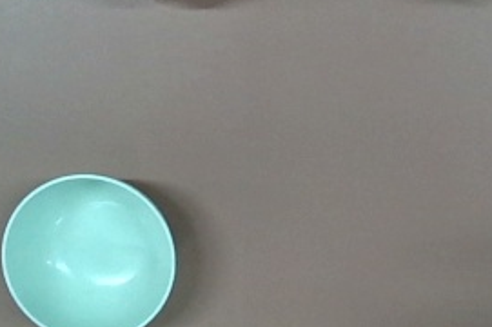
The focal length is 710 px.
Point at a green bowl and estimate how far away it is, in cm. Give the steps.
Location: (89, 257)
Opposite edges: (0, 258), (177, 258)
Size in the image = 177 − 0 = 177 px
True size ≈ 13.8 cm
Depth = focal length × true size / size in the image = 710 × 13.8 / 177 = 55.4 cm
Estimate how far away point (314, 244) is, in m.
0.599
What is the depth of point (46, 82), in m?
0.580
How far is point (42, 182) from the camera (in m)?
0.592
